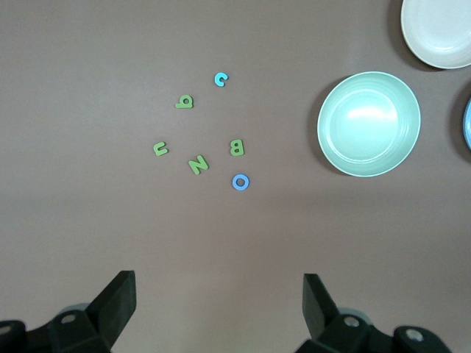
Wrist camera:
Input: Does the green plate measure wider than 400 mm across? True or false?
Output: False
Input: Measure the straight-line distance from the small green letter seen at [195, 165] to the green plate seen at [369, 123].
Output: 354 mm
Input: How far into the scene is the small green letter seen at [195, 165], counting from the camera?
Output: 576 mm
